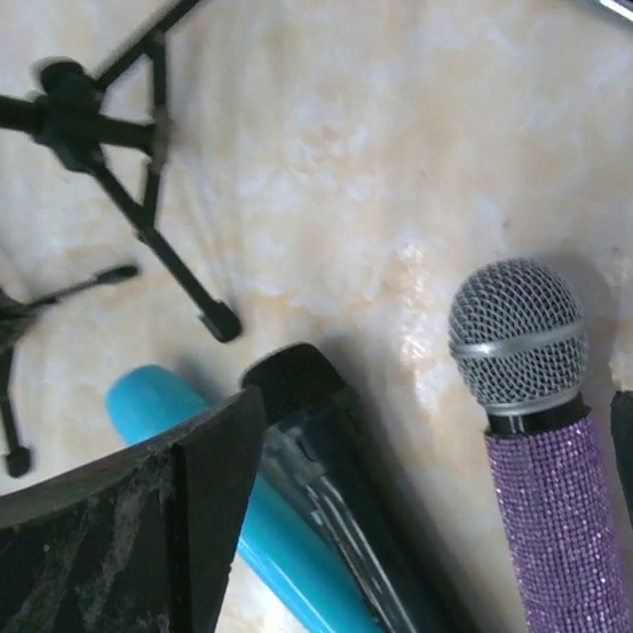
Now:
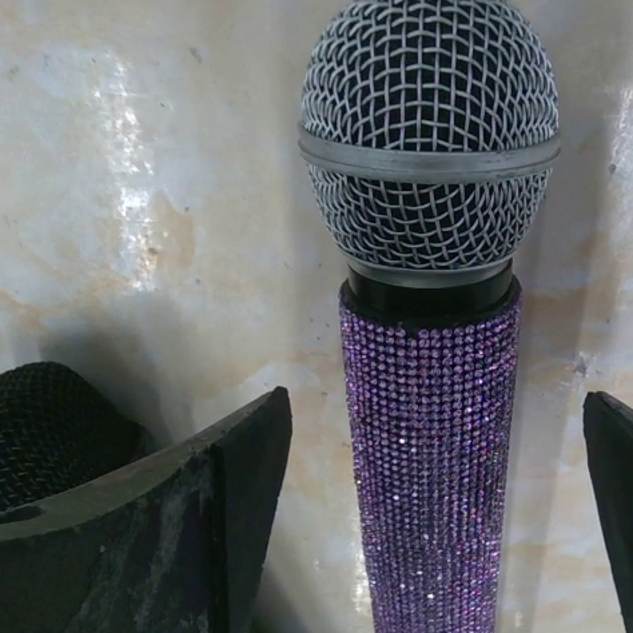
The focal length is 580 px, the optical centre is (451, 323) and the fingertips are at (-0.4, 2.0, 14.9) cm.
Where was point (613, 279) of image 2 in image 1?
out of view
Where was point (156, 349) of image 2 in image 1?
[376, 347]
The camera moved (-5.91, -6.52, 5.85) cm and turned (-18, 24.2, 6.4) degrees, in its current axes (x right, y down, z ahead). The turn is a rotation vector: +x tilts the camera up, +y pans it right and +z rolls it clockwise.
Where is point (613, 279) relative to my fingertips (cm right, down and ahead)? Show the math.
Match in image 1: out of view, so can't triangulate
Estimated depth ≈ 15.3 cm
Right of the camera = (x − centre x) × depth ÷ focal length = (613 − 451) × 15.3 ÷ 580 = 4.3 cm
Down from the camera = (y − centre y) × depth ÷ focal length = (279 − 323) × 15.3 ÷ 580 = -1.2 cm
From the fingertips = (right, down, depth) − fingertips = (4.3, -1.2, 15.3) − (-0.4, 2.0, 14.9) = (4.7, -3.2, 0.4) cm
Between the fingers? no
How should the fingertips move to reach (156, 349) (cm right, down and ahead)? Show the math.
Match in image 1: (376, 347)
Lens distortion: small
Without the rotation = (376, 347) rotated by (18, -24.2, -6.4) degrees = (76, 173)
Disparity in y = 173 − 349 = -176 px
Pixels from centre = 173 − 323 = -150 px
Depth = (focal length × move down − pixels from centre × move ahead) ÷ disparity = (580 × (-6.52) − (-150) × 5.85) ÷ (-176) = (-3781.6 − (-877.5)) ÷ (-176) = -2904.1 ÷ (-176) = 16.5 cm
Right of the camera = (x − centre x) × depth ÷ focal length = (156 − 451) × 16.5 ÷ 580 = -8.4 cm
Down from the camera = (y − centre y) × depth ÷ focal length = (349 − 323) × 16.5 ÷ 580 = 0.7 cm
From the fingertips = (right, down, depth) − fingertips = (-8.4, 0.7, 16.5) − (-0.4, 2.0, 14.9) = (-8.0, -1.3, 1.6) cm
Between the fingers? no
